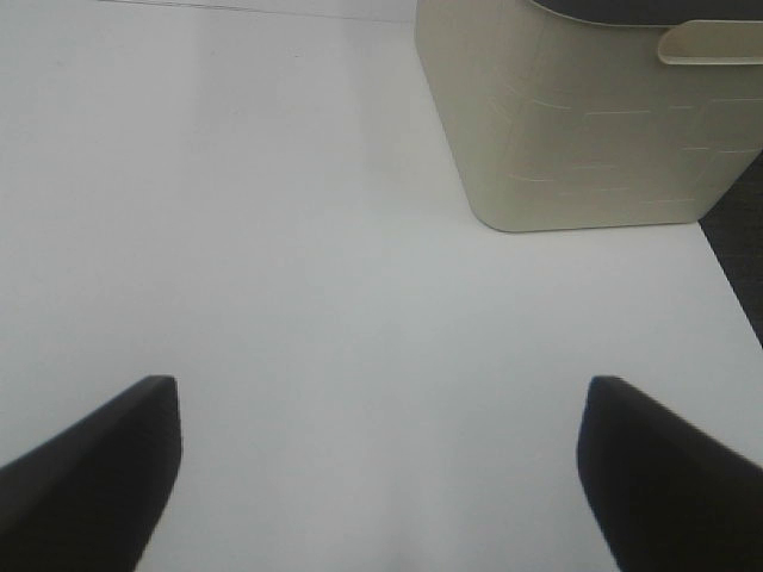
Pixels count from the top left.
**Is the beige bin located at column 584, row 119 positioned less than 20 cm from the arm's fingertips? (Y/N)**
N

